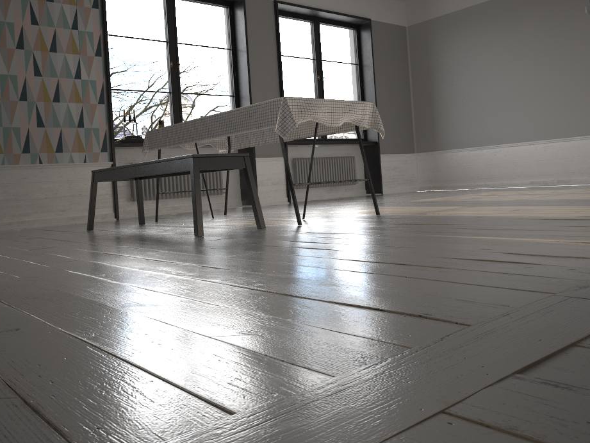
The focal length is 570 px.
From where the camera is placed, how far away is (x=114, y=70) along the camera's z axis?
123ft

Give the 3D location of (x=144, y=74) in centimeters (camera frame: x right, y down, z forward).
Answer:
(-1053, -1029, 3883)

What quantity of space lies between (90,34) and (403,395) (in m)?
5.78

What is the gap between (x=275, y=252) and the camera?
2.16 metres

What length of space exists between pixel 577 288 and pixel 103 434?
97cm

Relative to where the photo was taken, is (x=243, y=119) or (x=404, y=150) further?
(x=404, y=150)

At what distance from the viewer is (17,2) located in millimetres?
5147

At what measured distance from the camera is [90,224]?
4.33 metres

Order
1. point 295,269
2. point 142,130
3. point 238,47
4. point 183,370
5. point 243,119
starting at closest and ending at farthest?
point 183,370
point 295,269
point 243,119
point 238,47
point 142,130

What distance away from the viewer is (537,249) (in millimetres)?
1810

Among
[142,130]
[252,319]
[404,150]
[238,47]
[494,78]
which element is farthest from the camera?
[142,130]

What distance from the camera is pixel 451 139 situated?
27.7 ft

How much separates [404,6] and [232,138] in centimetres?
502

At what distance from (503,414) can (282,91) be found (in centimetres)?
682

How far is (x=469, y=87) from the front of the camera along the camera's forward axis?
26.7 ft

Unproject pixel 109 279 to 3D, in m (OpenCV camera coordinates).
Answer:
(-0.57, 0.18, 1.76)

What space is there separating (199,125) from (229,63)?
3133 mm

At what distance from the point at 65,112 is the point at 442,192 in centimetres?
492

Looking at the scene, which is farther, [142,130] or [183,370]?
[142,130]

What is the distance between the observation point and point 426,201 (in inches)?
211

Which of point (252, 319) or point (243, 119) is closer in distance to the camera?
point (252, 319)

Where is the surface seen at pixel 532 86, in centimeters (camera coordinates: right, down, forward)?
(314, -178, 743)

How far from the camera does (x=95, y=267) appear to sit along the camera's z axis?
2.07 meters
